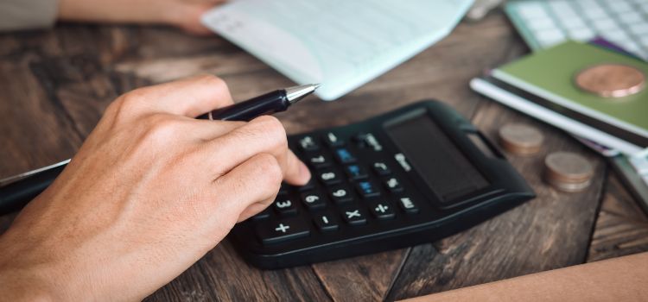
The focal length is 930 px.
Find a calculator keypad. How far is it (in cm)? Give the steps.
Position in the image: (337, 191)
Endpoints: (252, 220), (394, 163)
Size in the image = √((394 - 252)² + (220 - 163)²) = 153 px
Physical size ≈ 6.7 cm
Depth = focal length · physical size / size in the image = 930 · 6.7 / 153 = 40.7 cm
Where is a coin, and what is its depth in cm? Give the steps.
Position in the image: (568, 171)
Endpoints: (544, 164), (591, 178)
Size in the image = √((591 - 544)² + (178 - 164)²) = 49 px
Physical size ≈ 2.3 cm
Depth = focal length · physical size / size in the image = 930 · 2.3 / 49 = 43.7 cm
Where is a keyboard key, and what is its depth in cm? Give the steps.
Position in the image: (282, 230)
Endpoints: (257, 234), (308, 227)
Size in the image = √((308 - 257)² + (234 - 227)²) = 51 px
Physical size ≈ 2.1 cm
Depth = focal length · physical size / size in the image = 930 · 2.1 / 51 = 38.3 cm
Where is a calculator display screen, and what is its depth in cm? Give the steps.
Position in the image: (435, 158)
Endpoints: (399, 122), (472, 191)
Size in the image = √((472 - 399)² + (191 - 122)²) = 100 px
Physical size ≈ 4.7 cm
Depth = focal length · physical size / size in the image = 930 · 4.7 / 100 = 43.7 cm
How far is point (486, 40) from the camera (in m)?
0.574
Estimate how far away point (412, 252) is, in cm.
40.3
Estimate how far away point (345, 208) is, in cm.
40.1
